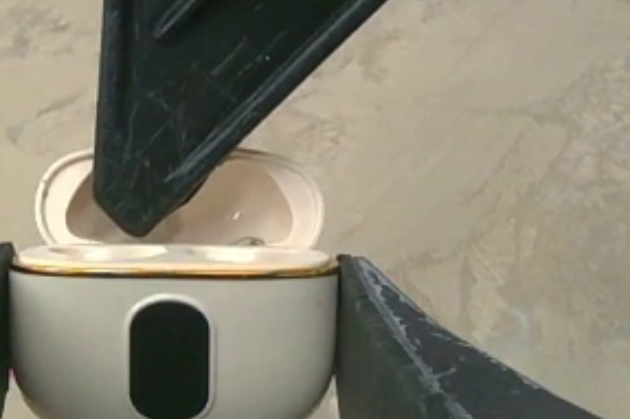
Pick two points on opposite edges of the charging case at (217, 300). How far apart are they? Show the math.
Actual size: about 5.0 cm
Edge pixels: (12, 300), (334, 300)
Apparent size = 334 - 12 = 322 px
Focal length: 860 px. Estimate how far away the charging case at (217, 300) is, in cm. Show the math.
Depth = focal length * actual size / apparent size = 860 * 5.0 / 322 = 13.4 cm
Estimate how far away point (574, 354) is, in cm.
35.0
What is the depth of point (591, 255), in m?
0.393
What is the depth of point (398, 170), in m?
0.477
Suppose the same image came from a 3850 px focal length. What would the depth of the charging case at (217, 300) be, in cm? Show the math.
Depth = focal length * actual size / apparent size = 3850 * 5.0 / 322 = 59.8 cm
